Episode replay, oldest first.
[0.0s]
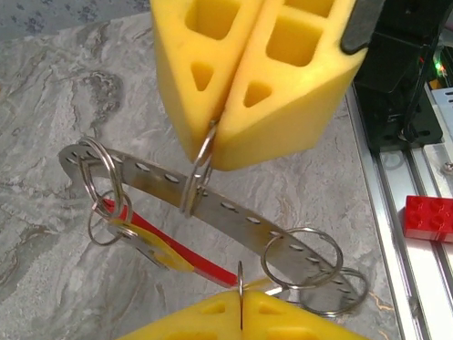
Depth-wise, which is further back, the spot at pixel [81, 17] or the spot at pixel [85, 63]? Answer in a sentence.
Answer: The spot at pixel [81, 17] is the more distant one.
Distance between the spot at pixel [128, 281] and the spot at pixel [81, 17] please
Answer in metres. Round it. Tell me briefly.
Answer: roughly 0.58 metres
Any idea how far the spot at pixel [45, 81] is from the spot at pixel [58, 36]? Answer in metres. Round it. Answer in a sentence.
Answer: The distance is about 0.11 metres.
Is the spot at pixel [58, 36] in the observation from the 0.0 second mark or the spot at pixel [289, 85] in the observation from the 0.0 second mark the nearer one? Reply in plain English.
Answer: Looks like the spot at pixel [289, 85] in the observation from the 0.0 second mark.
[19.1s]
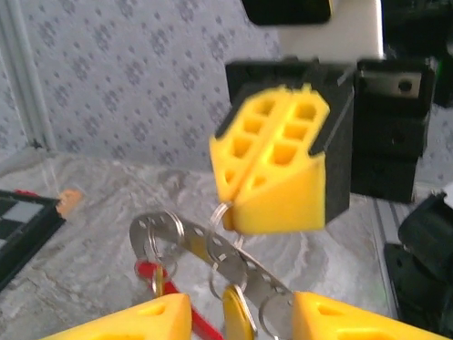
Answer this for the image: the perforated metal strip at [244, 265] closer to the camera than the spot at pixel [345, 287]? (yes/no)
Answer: Yes.
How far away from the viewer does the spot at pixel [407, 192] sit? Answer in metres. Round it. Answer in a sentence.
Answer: It's about 0.17 metres away.
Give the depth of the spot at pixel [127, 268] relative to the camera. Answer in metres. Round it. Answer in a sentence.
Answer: It's roughly 0.50 metres from the lens.
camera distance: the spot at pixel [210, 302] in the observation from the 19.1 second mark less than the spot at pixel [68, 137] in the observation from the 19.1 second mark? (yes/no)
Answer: Yes.
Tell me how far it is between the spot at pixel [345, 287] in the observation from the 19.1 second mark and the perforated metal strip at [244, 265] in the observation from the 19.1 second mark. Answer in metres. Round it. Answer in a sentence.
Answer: I'd say 0.41 metres.
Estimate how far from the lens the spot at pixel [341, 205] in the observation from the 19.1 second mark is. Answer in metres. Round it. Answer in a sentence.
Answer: It's about 0.16 metres away.
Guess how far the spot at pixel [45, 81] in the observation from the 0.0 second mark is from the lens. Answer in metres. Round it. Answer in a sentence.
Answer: I'd say 0.55 metres.
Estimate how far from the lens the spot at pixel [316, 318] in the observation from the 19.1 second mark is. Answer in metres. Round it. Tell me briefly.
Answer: About 0.07 metres.
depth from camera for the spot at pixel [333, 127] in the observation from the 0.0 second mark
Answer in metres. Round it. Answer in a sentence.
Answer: That's 0.39 metres.
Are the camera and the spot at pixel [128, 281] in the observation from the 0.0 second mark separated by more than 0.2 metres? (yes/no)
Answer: Yes.
